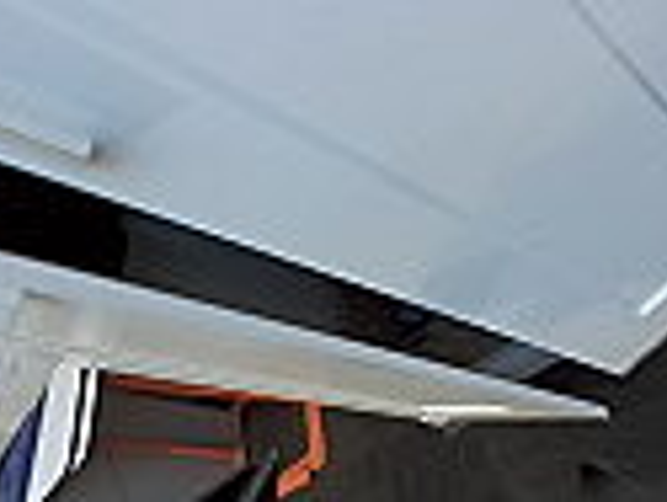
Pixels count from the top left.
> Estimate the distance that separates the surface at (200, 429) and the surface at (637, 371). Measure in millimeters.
1386 mm
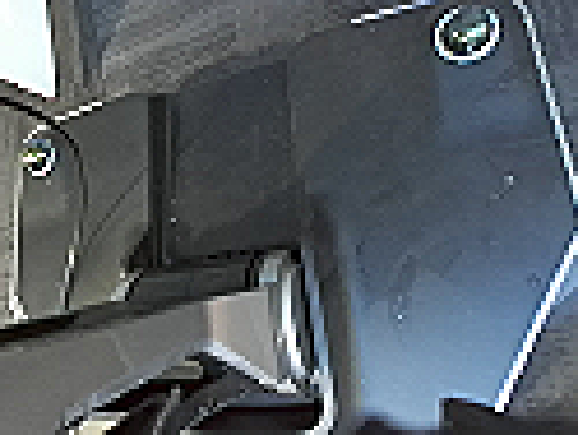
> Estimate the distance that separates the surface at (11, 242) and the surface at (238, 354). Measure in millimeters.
859 mm
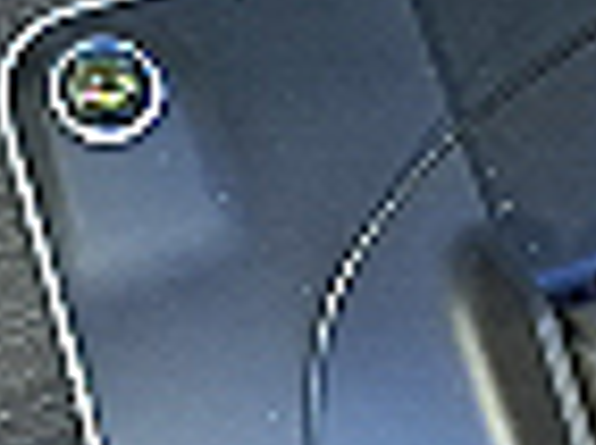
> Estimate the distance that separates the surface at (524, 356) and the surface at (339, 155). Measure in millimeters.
147 mm
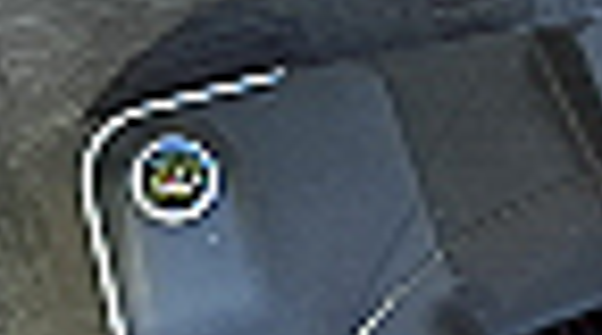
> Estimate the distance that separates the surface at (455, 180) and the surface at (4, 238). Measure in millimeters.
414 mm
